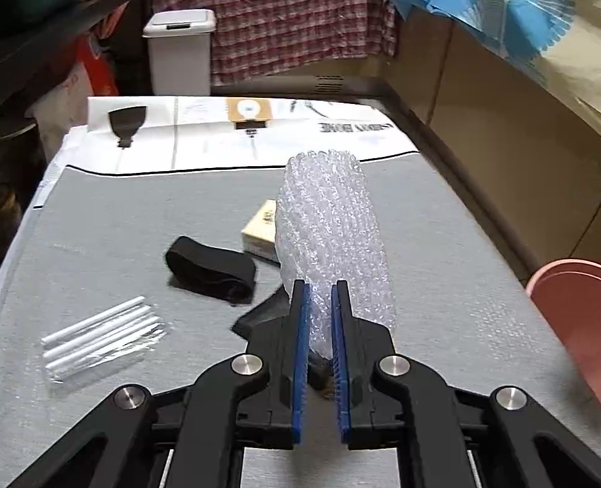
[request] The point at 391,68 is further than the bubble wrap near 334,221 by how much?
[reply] 1.025m.
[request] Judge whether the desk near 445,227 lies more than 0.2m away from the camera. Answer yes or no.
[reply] Yes.
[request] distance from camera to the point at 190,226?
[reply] 0.338m.
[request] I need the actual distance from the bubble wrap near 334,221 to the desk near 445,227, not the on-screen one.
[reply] 0.245m.
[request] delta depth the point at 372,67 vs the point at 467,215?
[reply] 0.876m.
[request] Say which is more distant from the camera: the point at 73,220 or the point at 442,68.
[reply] The point at 442,68.
